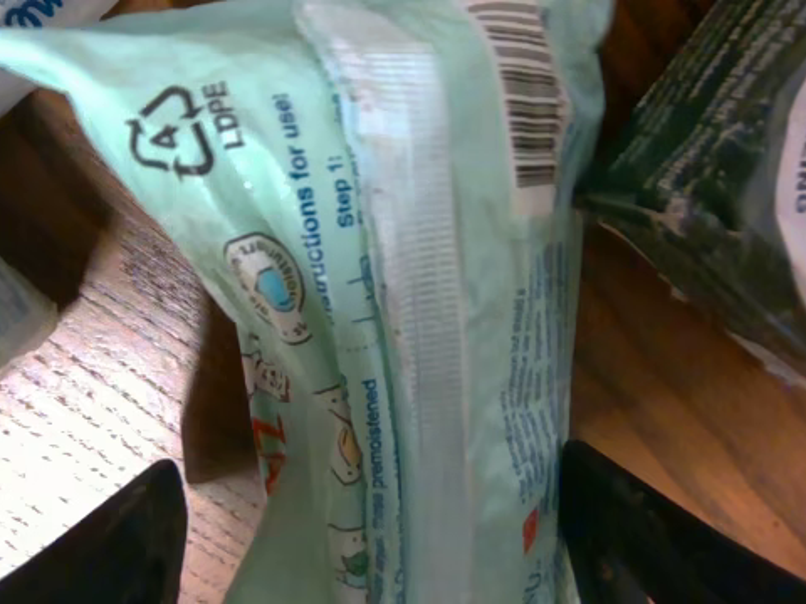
Before grasping the teal pack at pixel (299, 123), what lateral and vertical alignment move is needed? Measure in centimetres. Answer: left: 0.6; up: 6.4
Across and up/down, how far is the barcode from where the TCP is pointing? Measure in centimetres. Answer: right: 2.3; up: 5.8
